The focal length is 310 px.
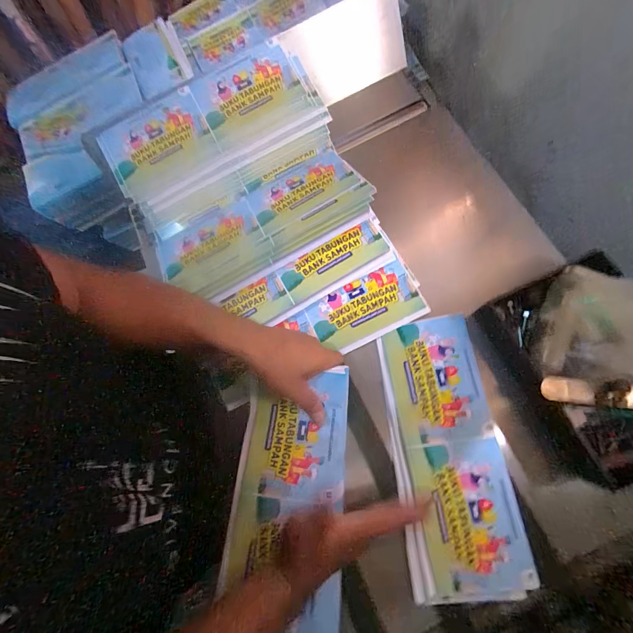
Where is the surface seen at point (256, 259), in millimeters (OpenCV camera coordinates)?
(-82, -78, 423)

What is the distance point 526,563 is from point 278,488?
0.283 m

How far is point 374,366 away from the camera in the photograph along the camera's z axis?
41.8 cm

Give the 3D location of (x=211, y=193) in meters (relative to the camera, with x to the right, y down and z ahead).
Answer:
(-0.164, -0.193, 0.484)

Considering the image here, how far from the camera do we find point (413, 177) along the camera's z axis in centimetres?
63.6

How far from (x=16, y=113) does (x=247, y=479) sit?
1027 mm

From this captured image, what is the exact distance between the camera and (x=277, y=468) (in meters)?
0.369

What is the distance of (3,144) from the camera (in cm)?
95.5

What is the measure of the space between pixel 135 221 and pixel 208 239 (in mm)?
173

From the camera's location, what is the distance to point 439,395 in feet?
1.281

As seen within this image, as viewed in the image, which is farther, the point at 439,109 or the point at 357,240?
the point at 439,109

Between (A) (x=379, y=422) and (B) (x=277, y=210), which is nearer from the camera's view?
(A) (x=379, y=422)

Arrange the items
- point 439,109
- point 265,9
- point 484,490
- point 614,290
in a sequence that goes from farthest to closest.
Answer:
point 265,9 → point 439,109 → point 484,490 → point 614,290

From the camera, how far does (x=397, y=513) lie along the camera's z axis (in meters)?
0.307

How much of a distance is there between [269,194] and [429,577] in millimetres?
537

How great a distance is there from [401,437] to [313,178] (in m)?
0.379

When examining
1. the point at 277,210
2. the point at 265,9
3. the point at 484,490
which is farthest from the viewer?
the point at 265,9

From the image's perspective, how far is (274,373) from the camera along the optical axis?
14.21 inches

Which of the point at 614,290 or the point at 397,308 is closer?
the point at 614,290

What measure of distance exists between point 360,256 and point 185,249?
0.258 m

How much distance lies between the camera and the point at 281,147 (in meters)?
0.476

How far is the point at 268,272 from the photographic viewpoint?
1.397ft

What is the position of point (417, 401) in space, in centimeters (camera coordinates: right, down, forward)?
(13.0, 10.8, 39.5)
